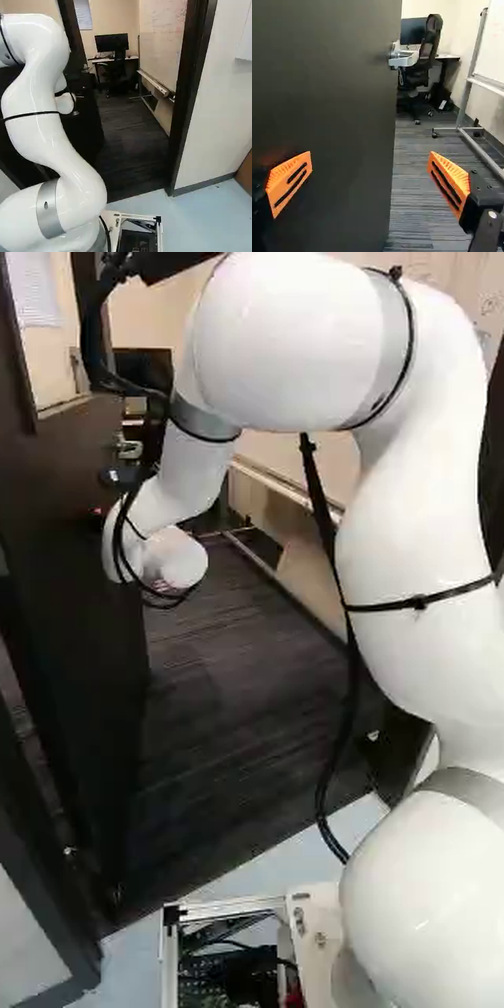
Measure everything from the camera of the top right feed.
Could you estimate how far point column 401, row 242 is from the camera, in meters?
0.960 m from the camera.

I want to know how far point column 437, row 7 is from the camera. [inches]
Approximately 98.4 in.

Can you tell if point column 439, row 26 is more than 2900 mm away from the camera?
No.

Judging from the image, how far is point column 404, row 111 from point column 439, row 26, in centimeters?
It comes to 119.7 cm.

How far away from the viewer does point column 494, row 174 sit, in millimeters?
It's about 1418 mm away.

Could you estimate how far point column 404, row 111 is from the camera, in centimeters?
Roughly 257.5 cm from the viewpoint.

